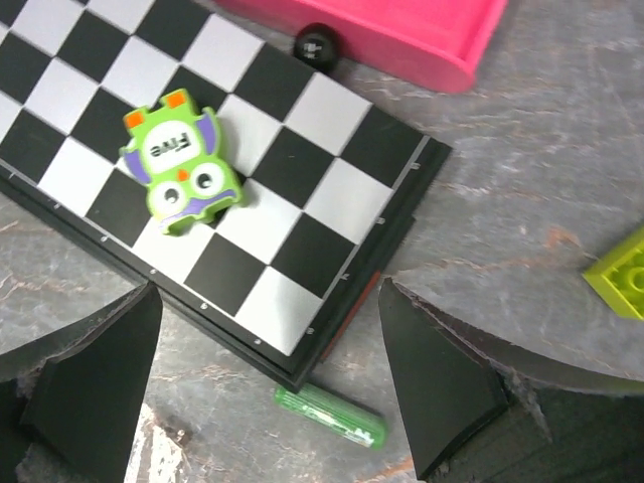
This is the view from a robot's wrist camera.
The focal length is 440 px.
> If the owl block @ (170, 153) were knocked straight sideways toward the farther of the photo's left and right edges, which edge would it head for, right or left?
right
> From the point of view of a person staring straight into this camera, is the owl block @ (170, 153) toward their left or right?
right
